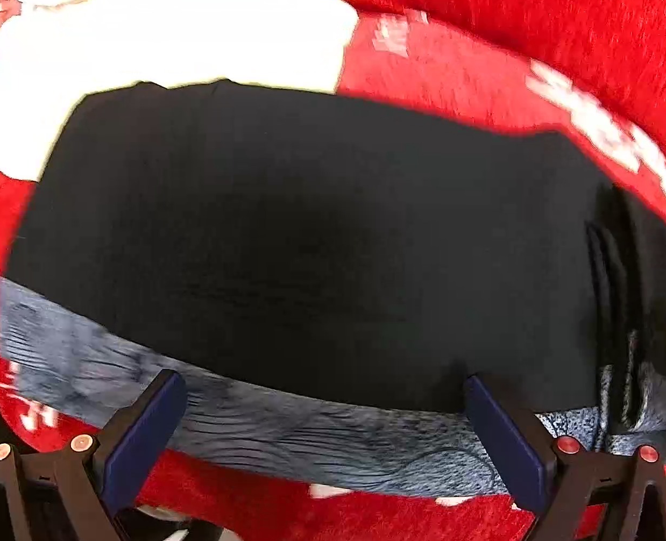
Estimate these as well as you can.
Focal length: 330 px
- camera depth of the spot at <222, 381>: 0.118 metres
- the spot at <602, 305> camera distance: 0.144 metres
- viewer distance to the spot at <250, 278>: 0.135 metres
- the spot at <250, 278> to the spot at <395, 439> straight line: 0.087 metres
